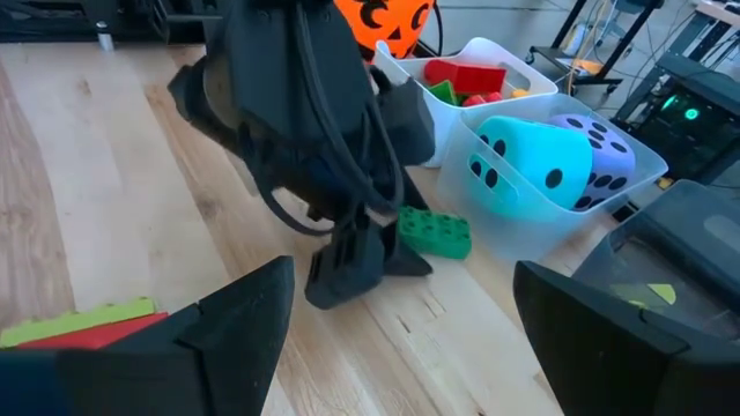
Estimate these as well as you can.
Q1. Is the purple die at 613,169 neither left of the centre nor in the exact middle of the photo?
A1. Yes.

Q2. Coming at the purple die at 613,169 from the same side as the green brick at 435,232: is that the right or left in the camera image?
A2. Left.

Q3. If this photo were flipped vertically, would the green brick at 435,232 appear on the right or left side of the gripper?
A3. Right.

